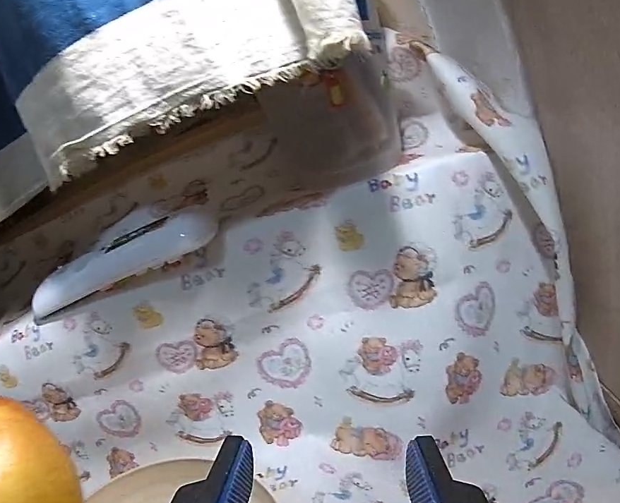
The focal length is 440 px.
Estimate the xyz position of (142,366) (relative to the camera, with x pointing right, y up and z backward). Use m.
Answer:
(-0.113, -0.073, -0.267)

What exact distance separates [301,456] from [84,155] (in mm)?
224

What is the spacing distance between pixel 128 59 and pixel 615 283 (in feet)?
0.87

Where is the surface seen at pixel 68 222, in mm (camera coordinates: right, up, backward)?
(-225, 36, -363)

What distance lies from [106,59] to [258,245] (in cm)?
13.7

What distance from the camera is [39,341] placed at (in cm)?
25.2

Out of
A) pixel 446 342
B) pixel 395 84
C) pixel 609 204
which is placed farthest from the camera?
pixel 395 84

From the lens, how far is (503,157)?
0.769ft

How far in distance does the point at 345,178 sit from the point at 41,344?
23.0 centimetres

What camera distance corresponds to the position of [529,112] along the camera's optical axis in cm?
24.3

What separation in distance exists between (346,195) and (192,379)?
0.16m

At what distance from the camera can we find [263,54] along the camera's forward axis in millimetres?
175

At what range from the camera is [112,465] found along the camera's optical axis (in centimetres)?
28.4

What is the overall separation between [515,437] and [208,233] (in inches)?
9.31

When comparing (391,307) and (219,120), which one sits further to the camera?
(219,120)

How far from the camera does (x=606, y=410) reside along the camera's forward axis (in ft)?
0.73

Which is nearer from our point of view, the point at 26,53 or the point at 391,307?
the point at 26,53

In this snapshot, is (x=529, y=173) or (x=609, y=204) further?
(x=529, y=173)

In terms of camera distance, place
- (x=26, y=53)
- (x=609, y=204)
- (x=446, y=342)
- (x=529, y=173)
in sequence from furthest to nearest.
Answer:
(x=446, y=342)
(x=529, y=173)
(x=609, y=204)
(x=26, y=53)

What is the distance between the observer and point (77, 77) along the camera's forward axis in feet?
0.53

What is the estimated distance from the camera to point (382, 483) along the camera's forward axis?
9.66 inches

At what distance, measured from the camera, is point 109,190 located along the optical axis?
36.9 centimetres

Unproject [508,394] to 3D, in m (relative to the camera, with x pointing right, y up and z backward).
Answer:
(0.139, -0.095, -0.266)
